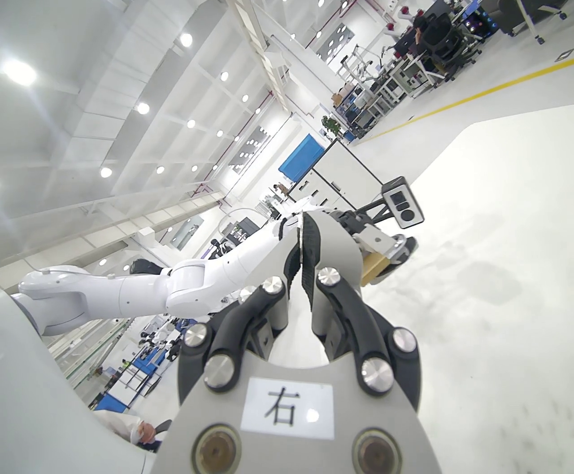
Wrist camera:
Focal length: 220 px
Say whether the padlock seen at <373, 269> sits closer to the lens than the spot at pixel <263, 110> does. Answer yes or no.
Yes
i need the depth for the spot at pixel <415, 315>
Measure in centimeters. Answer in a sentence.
Seen from the camera, the spot at pixel <415, 315> lies at a depth of 29.0cm.
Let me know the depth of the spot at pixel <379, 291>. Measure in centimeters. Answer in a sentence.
The estimated depth of the spot at pixel <379, 291> from the camera is 38.6cm.
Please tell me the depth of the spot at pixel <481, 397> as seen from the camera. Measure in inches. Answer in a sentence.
Relative to the camera, the spot at pixel <481, 397> sits at a depth of 6.6in.
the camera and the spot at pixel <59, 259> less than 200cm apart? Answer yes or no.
No
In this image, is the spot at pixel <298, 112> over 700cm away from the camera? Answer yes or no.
No
